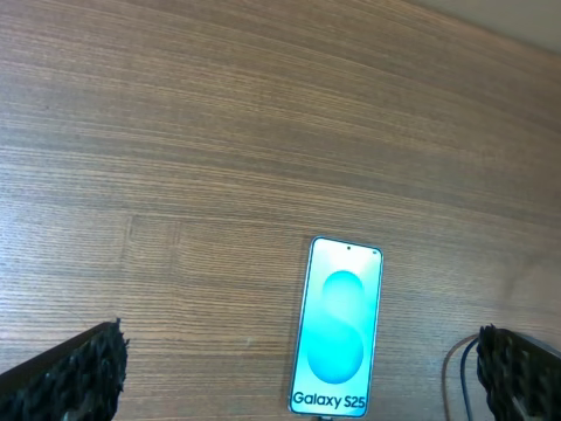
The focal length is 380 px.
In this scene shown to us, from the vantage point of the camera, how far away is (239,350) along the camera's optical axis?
0.309 metres

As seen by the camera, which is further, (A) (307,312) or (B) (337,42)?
(B) (337,42)

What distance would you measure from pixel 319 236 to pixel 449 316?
0.155 metres

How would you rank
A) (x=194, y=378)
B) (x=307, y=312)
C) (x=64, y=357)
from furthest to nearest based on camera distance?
1. (x=307, y=312)
2. (x=194, y=378)
3. (x=64, y=357)

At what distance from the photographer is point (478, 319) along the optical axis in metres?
0.369

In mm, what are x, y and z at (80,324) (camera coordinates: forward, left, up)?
(286, 146, -83)

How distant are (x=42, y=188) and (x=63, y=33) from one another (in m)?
0.134

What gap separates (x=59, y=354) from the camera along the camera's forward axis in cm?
7.5

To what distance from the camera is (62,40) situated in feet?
1.067

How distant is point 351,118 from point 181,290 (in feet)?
0.746

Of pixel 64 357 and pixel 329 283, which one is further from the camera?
pixel 329 283

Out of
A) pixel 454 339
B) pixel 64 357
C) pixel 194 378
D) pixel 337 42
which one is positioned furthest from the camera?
pixel 337 42

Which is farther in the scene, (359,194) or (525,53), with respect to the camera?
(525,53)

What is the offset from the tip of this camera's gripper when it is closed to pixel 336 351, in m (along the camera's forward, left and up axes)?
(0.224, -0.041, -0.086)

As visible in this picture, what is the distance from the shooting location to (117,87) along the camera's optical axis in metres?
0.328

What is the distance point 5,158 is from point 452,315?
1.338ft

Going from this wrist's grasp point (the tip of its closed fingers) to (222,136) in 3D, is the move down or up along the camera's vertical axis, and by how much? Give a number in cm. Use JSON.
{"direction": "up", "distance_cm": 10.0}

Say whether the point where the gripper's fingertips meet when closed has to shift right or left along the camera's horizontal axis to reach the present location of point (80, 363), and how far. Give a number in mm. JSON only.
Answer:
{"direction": "left", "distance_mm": 47}

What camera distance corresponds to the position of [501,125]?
1.405 ft

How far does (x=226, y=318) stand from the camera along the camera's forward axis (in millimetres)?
311

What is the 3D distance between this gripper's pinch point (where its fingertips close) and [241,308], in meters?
0.229

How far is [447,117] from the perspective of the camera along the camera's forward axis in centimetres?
41.0

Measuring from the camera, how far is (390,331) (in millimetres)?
344

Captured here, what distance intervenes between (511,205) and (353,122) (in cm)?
20.7

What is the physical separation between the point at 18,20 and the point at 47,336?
25.0 cm

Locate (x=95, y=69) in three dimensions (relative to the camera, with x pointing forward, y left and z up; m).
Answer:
(0.327, 0.154, 0.118)

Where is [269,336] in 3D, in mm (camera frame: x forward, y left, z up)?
(317, 9, -105)
